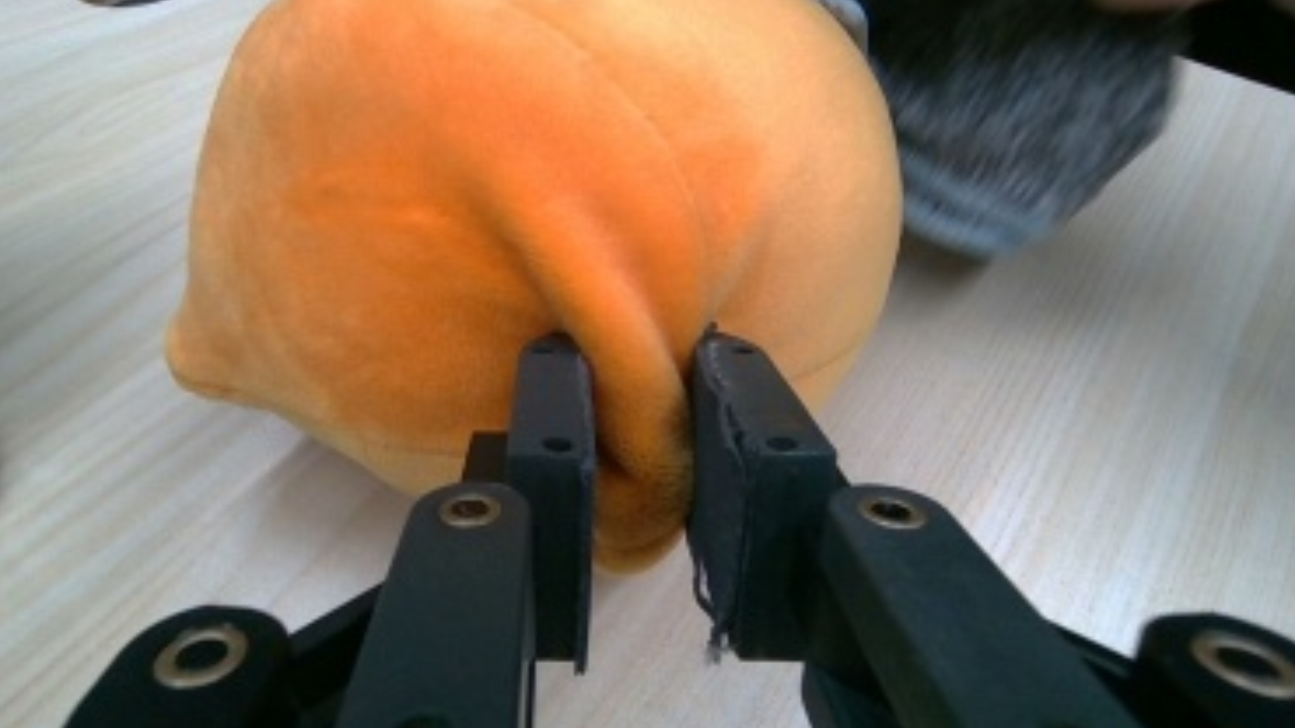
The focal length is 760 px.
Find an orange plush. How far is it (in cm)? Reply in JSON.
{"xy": [547, 138], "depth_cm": 9.2}
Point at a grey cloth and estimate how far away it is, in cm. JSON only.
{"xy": [1027, 78], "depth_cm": 16.6}
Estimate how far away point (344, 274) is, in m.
0.109
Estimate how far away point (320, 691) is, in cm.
6.3
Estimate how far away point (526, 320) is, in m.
0.105
